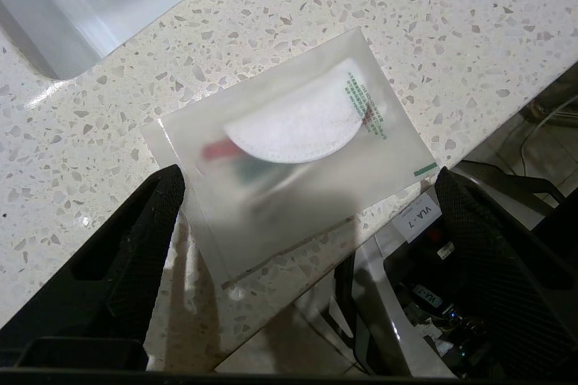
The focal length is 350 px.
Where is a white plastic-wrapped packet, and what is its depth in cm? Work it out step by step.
Position in the image: (295, 147)
Edge pixels: (252, 77), (327, 228)
Size in the image = √((327 - 252)² + (228 - 77)²) = 169 px
Real size ≈ 6.9 cm
Distance from the camera = focal length × real size / size in the image = 350 × 6.9 / 169 = 14.3 cm
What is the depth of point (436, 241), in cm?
74.4
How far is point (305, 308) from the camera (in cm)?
93.9
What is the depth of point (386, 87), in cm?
14.5
